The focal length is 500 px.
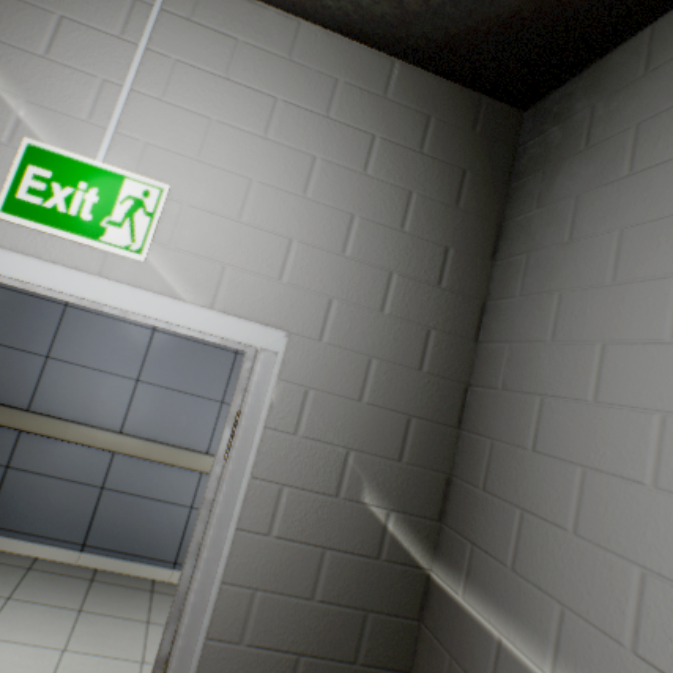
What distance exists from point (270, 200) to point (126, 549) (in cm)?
406

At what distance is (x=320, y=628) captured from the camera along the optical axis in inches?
71.2

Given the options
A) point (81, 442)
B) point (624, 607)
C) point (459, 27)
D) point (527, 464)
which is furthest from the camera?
point (81, 442)

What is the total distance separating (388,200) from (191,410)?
11.5 feet

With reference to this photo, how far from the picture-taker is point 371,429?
6.14 feet

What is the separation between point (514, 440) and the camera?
167cm

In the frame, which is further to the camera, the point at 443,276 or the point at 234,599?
the point at 443,276

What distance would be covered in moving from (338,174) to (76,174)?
913mm

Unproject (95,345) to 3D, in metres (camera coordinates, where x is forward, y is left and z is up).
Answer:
(4.56, 2.23, -0.07)

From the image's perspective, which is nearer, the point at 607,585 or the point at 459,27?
the point at 607,585

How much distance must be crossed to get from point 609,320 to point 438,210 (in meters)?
0.79

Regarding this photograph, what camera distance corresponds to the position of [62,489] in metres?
4.48

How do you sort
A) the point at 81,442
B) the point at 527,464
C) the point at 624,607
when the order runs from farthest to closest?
the point at 81,442
the point at 527,464
the point at 624,607

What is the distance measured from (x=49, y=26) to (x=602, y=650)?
2.36 metres

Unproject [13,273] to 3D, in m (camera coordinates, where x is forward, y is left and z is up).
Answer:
(1.51, 1.02, 0.20)

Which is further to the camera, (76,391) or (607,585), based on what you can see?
(76,391)

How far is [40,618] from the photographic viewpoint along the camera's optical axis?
142 inches

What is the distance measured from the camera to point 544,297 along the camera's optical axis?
1.70 metres

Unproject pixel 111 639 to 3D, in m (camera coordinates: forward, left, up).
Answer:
(3.63, 1.56, -2.05)

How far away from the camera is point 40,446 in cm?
443

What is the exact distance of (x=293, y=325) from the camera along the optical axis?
179 cm

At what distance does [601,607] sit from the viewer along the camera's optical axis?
1262mm

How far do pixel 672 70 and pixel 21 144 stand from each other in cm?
199
